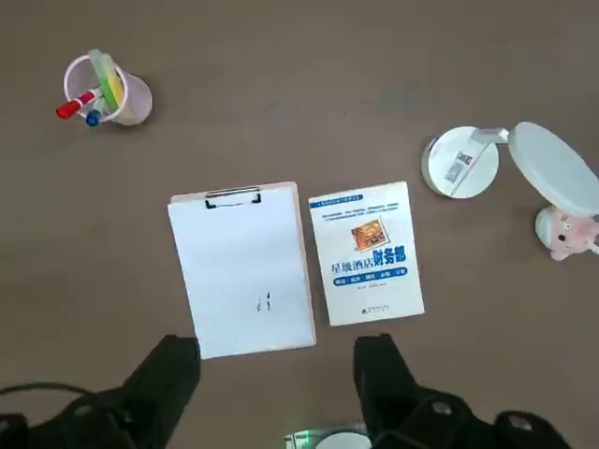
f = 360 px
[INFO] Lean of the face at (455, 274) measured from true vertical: 90 deg
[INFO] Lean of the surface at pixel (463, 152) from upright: 86 deg
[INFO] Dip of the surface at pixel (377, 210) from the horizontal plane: 1 deg
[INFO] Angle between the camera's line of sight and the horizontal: 80 deg
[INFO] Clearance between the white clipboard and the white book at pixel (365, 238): 1.8 cm
